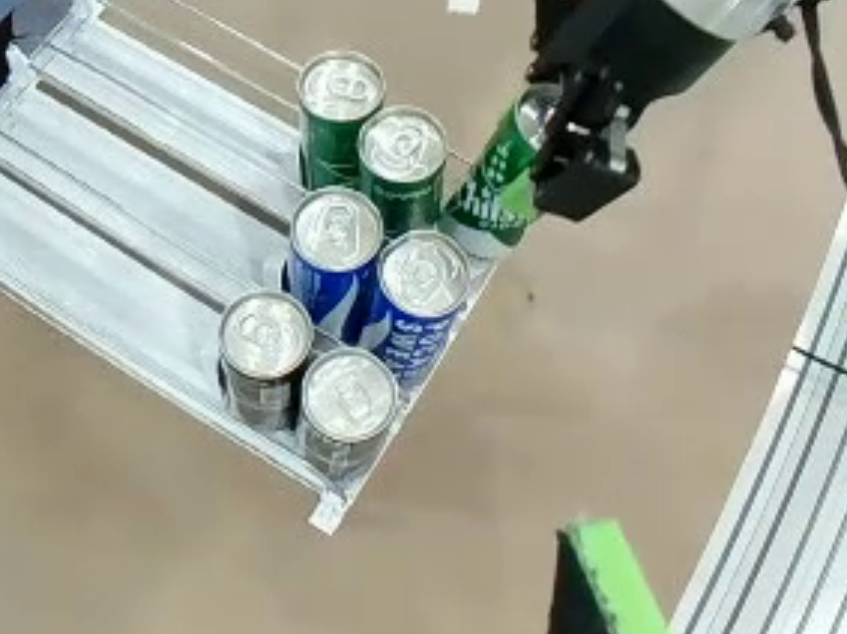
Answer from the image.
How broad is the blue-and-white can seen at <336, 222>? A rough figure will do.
Side to side, the width of the blue-and-white can seen at <336, 222> is about 0.05 metres.
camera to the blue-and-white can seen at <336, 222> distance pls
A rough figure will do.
The estimated depth of the blue-and-white can seen at <336, 222> from the camera is 0.59 metres.
